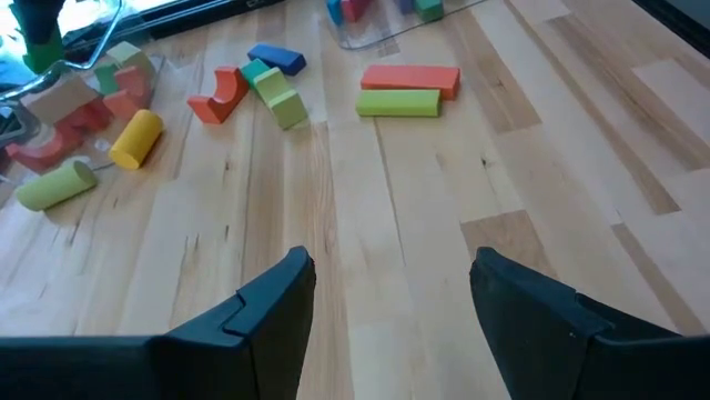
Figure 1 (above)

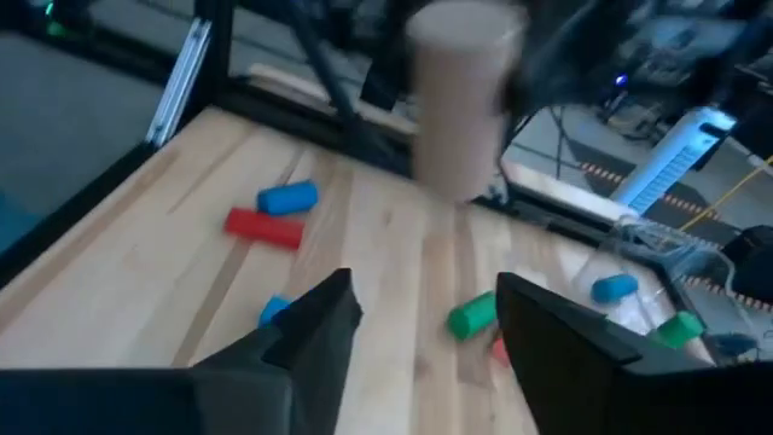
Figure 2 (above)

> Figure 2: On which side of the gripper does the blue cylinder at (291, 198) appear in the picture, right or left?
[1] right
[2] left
2
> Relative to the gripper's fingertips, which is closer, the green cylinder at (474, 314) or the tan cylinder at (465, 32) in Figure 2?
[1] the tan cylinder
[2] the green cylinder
1
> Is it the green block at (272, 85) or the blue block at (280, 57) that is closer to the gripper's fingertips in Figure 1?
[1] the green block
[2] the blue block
1
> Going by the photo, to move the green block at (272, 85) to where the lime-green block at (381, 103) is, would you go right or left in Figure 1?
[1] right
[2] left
1
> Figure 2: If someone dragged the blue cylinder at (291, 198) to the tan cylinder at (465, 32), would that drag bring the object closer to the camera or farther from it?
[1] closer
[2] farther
1
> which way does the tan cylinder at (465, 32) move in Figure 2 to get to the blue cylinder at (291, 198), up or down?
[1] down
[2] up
1
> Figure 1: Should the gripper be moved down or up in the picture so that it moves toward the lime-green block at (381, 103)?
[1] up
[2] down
1
